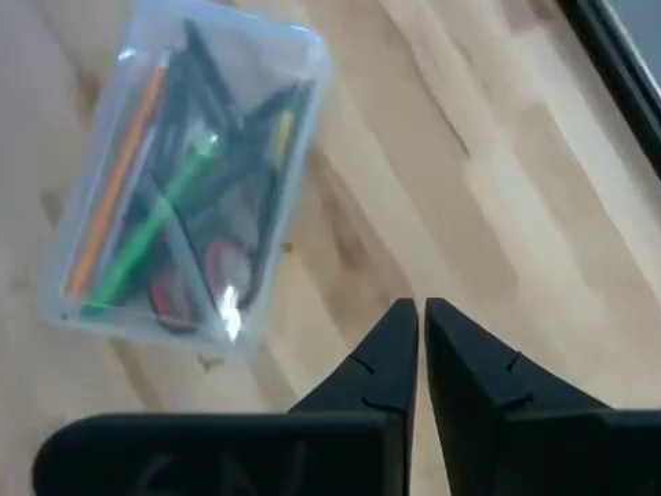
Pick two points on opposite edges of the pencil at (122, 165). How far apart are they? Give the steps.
Physical size ≈ 16.6 cm
Edges: (73, 296), (160, 65)
Size in pixels = sqrt((160 - 73)^2 + (296 - 65)^2) = 247 px
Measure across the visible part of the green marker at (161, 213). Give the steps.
Physical size ≈ 14.2 cm
Edges: (92, 314), (215, 135)
Size in pixels = sqrt((215 - 92)^2 + (314 - 135)^2) = 217 px
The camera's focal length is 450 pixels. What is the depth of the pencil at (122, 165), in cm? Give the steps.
Distance from the camera = focal length * physical size / size in pixels = 450 * 16.6 / 247 = 30.2 cm
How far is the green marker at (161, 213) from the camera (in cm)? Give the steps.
Distance from the camera = focal length * physical size / size in pixels = 450 * 14.2 / 217 = 29.4 cm
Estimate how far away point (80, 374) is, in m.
0.281
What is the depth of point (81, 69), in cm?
30.5
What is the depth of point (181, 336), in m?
0.291
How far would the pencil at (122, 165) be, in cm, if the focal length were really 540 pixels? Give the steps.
Distance from the camera = focal length * physical size / size in pixels = 540 * 16.6 / 247 = 36.3 cm
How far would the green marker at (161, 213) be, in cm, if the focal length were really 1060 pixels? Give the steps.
Distance from the camera = focal length * physical size / size in pixels = 1060 * 14.2 / 217 = 69.4 cm
